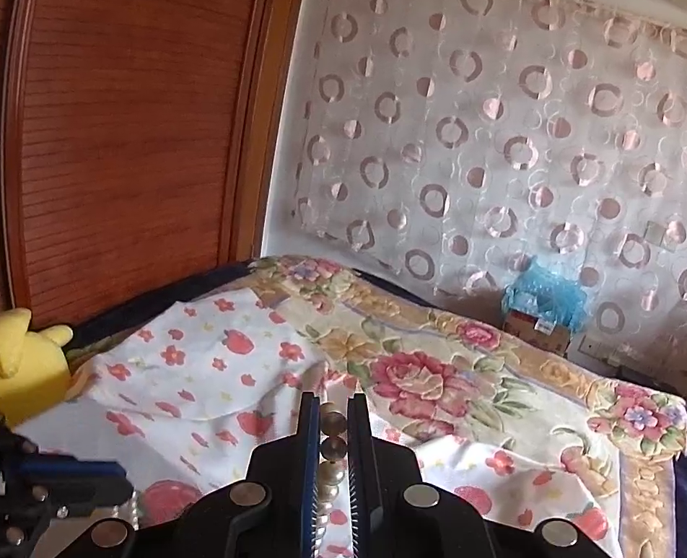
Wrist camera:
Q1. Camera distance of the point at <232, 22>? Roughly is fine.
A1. The distance from the camera to the point at <232, 22> is 1036 mm.

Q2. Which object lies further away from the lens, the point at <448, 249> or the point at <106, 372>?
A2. Comparing how far the point at <448, 249> and the point at <106, 372> are from the camera, the farther is the point at <448, 249>.

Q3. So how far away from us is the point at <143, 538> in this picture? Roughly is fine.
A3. The camera's distance to the point at <143, 538> comes out to 66 mm.

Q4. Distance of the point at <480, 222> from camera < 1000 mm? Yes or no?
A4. no

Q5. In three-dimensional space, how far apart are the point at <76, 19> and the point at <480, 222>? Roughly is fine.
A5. Between the point at <76, 19> and the point at <480, 222>, the distance is 1725 mm.

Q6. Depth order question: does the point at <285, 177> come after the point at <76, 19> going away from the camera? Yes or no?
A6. yes

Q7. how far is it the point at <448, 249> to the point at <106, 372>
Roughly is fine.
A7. Measured in 3D, the distance from the point at <448, 249> to the point at <106, 372> is 1640 mm.

